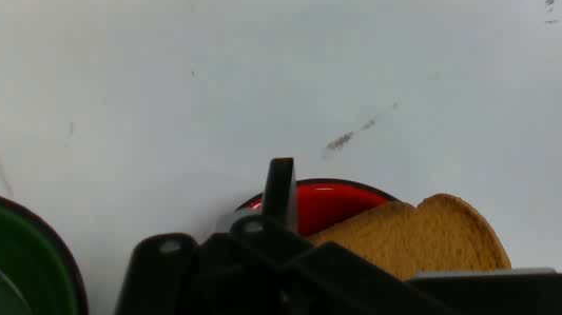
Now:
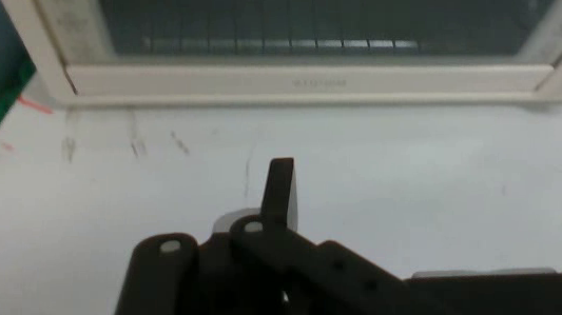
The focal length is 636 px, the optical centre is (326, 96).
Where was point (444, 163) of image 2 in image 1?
out of view
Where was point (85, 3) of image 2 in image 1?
out of view
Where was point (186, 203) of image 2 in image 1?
[121, 0]
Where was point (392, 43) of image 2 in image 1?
out of view
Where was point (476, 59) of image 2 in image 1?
out of view
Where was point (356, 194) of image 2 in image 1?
out of view
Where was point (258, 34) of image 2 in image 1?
out of view
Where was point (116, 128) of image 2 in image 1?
out of view
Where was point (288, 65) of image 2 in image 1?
out of view
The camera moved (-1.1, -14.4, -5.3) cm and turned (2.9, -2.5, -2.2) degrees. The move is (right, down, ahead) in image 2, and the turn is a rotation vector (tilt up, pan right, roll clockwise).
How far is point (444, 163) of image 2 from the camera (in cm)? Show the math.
Same point in image 1: out of view, so can't triangulate
Estimated depth ≈ 59.2 cm
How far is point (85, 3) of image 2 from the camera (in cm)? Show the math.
Same point in image 1: out of view, so can't triangulate
Estimated depth ≈ 44.1 cm
